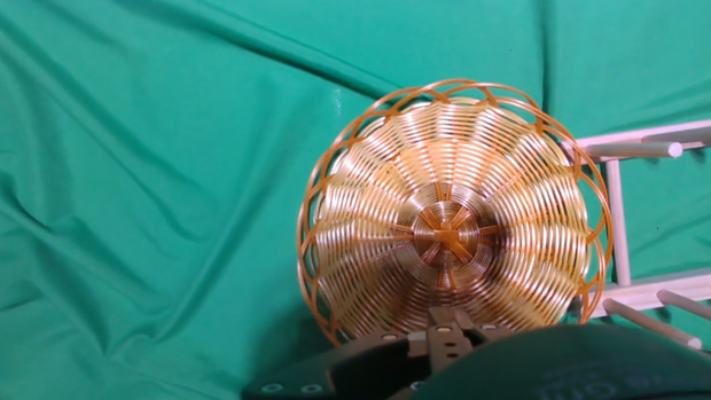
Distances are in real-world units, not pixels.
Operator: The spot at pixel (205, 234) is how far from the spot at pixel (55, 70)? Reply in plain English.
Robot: Straight-line distance, the spot at pixel (55, 70) to the spot at pixel (205, 234): 14.9 cm.
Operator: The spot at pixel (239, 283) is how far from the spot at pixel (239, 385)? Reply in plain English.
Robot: Straight-line distance, the spot at pixel (239, 385) to the spot at pixel (239, 283): 7.6 cm.
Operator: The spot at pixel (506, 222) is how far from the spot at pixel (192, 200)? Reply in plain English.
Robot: Straight-line distance, the spot at pixel (192, 200) to the spot at pixel (506, 222): 22.9 cm.
